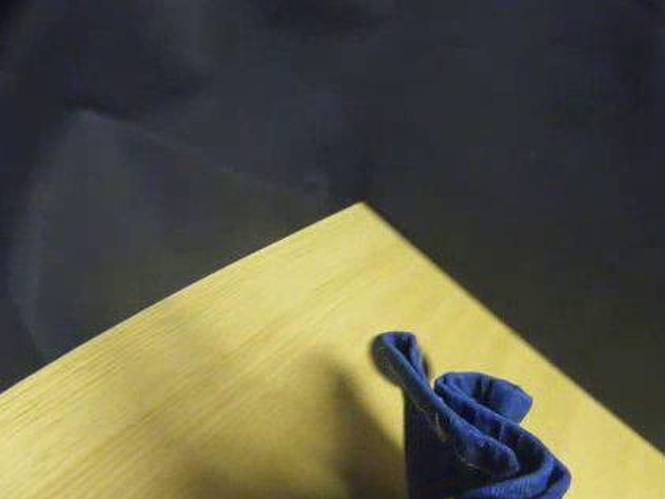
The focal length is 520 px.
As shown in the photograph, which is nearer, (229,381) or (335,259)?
(229,381)

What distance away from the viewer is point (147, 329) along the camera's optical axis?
1.098ft

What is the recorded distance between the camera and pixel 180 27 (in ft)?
1.42

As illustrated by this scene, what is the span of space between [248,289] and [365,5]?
0.28m

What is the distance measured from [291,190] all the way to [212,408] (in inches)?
11.13

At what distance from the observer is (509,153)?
1.293ft

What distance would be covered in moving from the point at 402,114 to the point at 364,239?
14.8 centimetres

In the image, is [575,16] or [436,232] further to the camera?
[436,232]

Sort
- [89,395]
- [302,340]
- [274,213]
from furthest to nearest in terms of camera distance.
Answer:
[274,213]
[302,340]
[89,395]

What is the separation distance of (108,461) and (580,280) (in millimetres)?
403

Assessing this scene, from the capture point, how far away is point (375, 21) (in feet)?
1.27

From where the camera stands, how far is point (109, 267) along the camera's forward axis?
0.52 metres

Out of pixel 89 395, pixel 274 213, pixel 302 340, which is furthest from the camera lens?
pixel 274 213

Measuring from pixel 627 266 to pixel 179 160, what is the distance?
1.514ft

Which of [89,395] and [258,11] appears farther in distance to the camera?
[258,11]

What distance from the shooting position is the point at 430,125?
1.377 feet

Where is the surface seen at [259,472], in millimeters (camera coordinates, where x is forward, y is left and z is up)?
(277, 52, -148)

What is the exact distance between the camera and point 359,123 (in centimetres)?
45.1

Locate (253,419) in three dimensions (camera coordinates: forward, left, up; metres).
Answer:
(0.310, 0.057, -0.121)

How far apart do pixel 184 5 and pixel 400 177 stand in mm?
290

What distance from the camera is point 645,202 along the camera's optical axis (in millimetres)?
339

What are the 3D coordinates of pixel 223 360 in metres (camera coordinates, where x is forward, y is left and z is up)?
(0.340, 0.079, -0.084)

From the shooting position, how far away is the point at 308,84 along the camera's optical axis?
0.45 meters
